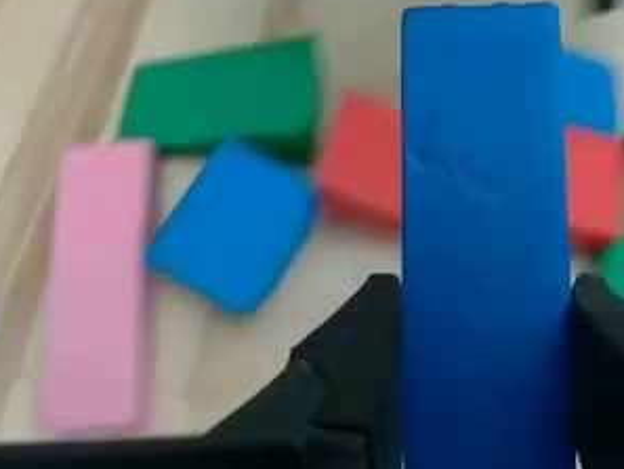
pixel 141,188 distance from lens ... 196mm
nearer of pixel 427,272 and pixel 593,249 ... pixel 427,272
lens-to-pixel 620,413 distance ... 79mm
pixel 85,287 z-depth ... 188mm
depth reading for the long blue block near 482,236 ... 98mm
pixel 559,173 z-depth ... 97mm
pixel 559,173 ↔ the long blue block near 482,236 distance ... 15mm
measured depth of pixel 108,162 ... 199mm
